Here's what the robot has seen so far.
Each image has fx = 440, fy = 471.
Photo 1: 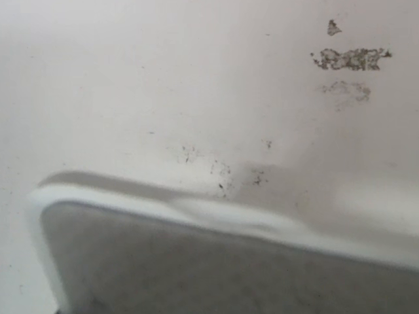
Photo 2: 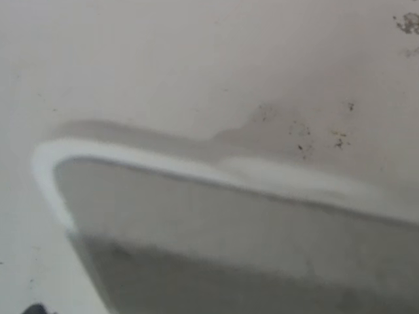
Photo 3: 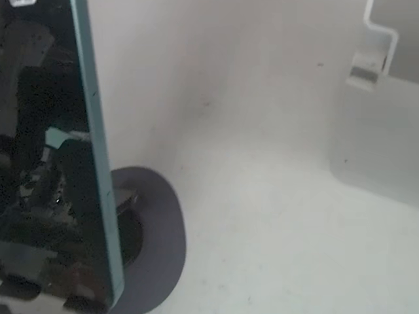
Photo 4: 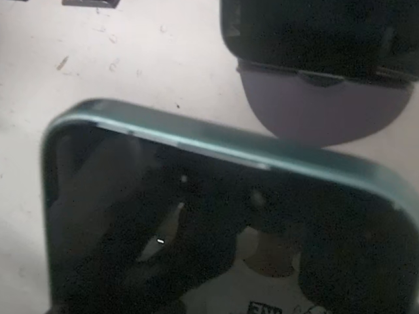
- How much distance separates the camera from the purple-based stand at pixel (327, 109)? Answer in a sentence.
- Relative to the camera, the purple-based stand at pixel (327, 109) sits at a depth of 204 mm.
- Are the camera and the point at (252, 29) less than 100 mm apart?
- no
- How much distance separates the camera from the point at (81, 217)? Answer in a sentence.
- The distance from the camera to the point at (81, 217) is 89 mm.
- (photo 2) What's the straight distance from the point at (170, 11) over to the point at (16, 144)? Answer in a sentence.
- As the crow flies, the point at (170, 11) to the point at (16, 144) is 80 mm.
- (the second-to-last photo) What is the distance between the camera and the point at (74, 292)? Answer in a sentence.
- The point at (74, 292) appears at a camera distance of 215 mm.
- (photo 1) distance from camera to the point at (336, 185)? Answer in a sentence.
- Measured from the camera, the point at (336, 185) is 177 mm away.
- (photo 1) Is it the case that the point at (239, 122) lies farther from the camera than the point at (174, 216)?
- yes
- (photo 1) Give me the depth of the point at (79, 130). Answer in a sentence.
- The depth of the point at (79, 130) is 197 mm.
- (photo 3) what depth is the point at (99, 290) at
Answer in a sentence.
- The distance from the camera to the point at (99, 290) is 209 mm.
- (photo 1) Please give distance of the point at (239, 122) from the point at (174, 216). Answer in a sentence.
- Measured in 3D, the distance from the point at (239, 122) to the point at (174, 216) is 126 mm.
